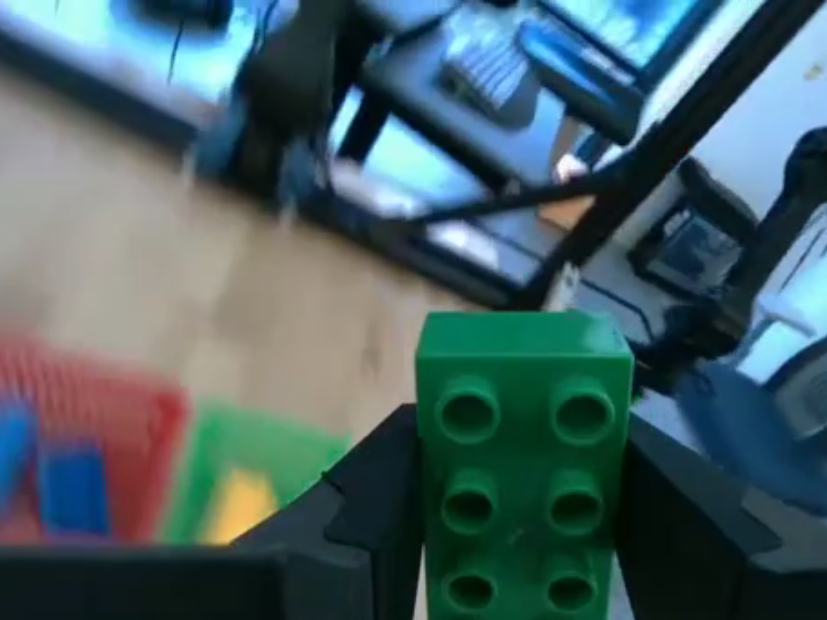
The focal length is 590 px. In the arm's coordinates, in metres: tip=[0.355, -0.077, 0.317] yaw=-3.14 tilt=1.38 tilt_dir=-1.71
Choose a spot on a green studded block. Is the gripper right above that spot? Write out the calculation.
Green studded block: at (520, 477)
Going straight down, the gripper lands at: (521, 435)
Error right in the image ≈ -0.007 m
Error up in the image ≈ -0.019 m
Image right, in the arm's axes = (cos(yaw), sin(yaw)) = (cos(-3.14), sin(-3.14)) = (-1.000, -0.002)
Image up, in the arm's axes = (-sin(yaw), cos(yaw)) = (0.002, -1.000)
Move = error right * image right + error up * image up = -0.007 * (-1.000, -0.002) + (-0.019) * (0.002, -1.000) = (0.007, 0.019) m
Goal = tip + move = (0.355, -0.077) + (0.007, 0.019) = (0.362, -0.058) m
Length of the move = sqrt(0.007^2 + 0.019^2) = 0.02025 m
Lined up (within 0.02 m)? 0.02025 >= 0.02, so no
